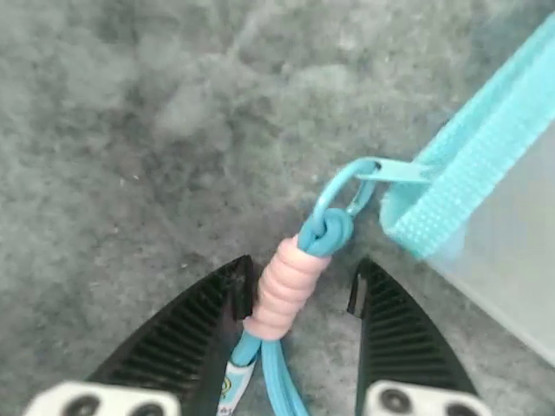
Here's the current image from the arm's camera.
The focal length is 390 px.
Q: Under 2 inches from the camera, the pink bead seen at <287, 291>? Return a boolean.
A: False
Q: Under 9 inches from the camera, the spot at <78, 264>? Return a boolean.
A: True
Q: Under 3 inches from the camera, the spot at <102, 39>? Return a boolean.
A: False
Q: Under 10 inches from the camera, the spot at <126, 157>? Return a boolean.
A: True
Q: Under 10 inches from the camera, the spot at <78, 118>? Return a boolean.
A: True
